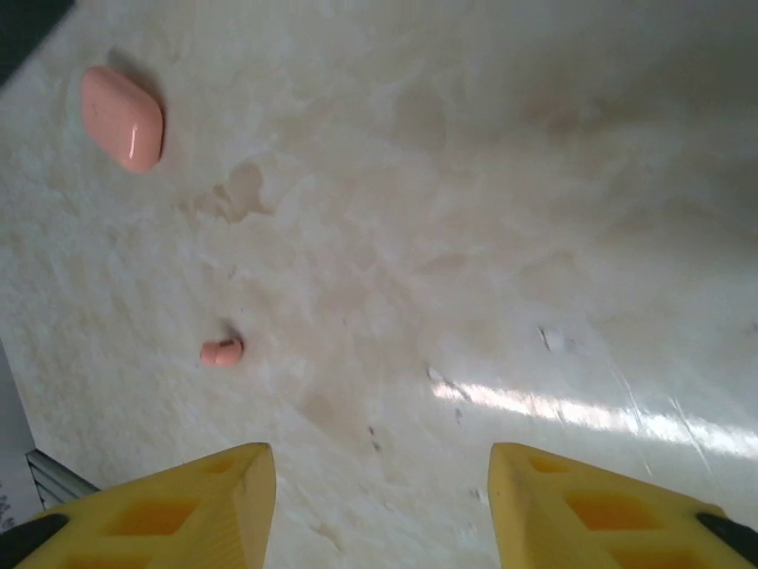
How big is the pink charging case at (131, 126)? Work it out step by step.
Physical size ≈ 5.8 cm
Opposite edges: (82, 83), (159, 151)
Size in pixels = √((159 - 82)² + (151 - 83)²) = 103 px
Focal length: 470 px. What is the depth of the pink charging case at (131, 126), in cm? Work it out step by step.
Distance = focal length · physical size / size in pixels = 470 · 5.8 / 103 = 26.5 cm
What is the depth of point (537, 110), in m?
0.139
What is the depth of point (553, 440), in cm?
16.4
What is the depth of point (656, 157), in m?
0.125
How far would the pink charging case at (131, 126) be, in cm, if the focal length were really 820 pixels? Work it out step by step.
Distance = focal length · physical size / size in pixels = 820 · 5.8 / 103 = 46.2 cm
